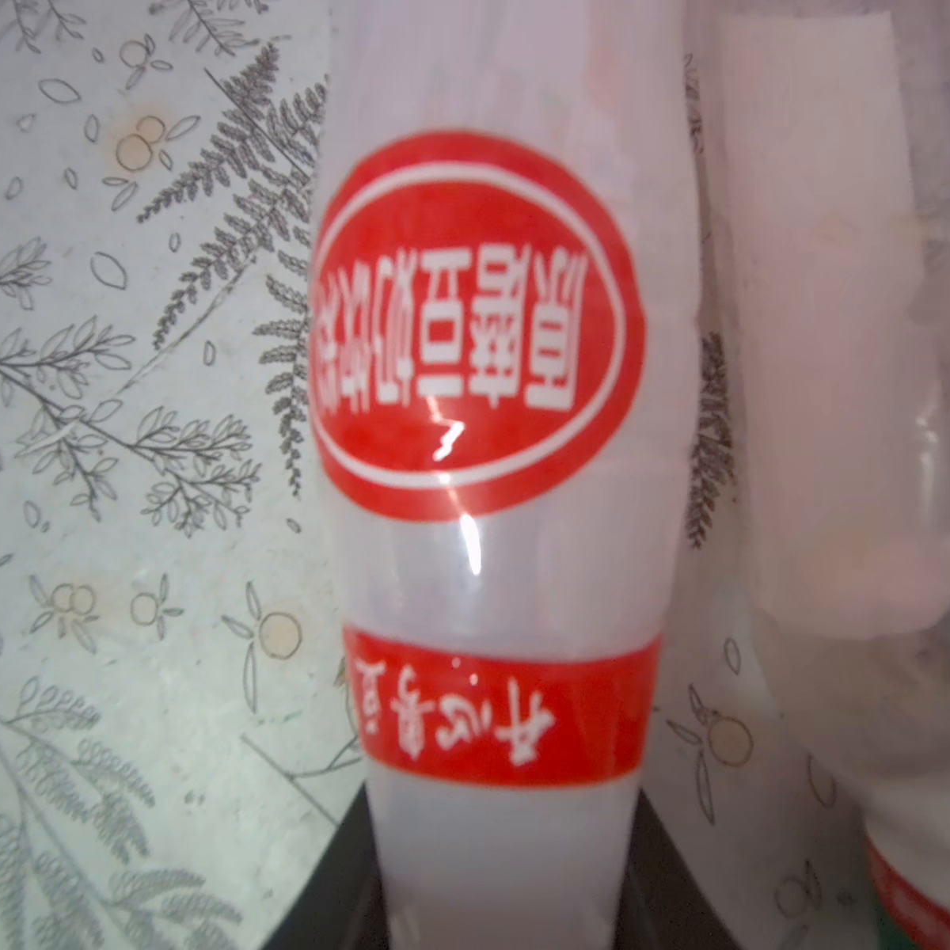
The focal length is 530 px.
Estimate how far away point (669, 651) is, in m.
0.103
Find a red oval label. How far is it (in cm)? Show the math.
Location: (475, 308)
Edges: (477, 134), (477, 514)
Size in pixels = 514 - 134 = 380 px
Actual size ≈ 3.7 cm
Depth = focal length * actual size / size in pixels = 530 * 3.7 / 380 = 5.2 cm
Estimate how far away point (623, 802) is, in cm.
6.4
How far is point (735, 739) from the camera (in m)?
0.101
